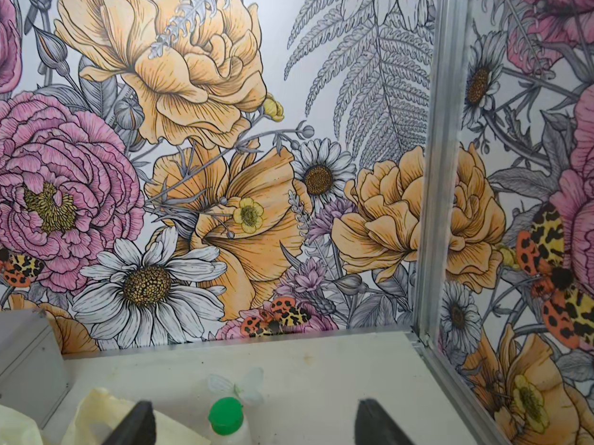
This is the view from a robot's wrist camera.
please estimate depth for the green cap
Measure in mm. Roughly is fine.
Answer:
381 mm.
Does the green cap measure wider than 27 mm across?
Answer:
yes
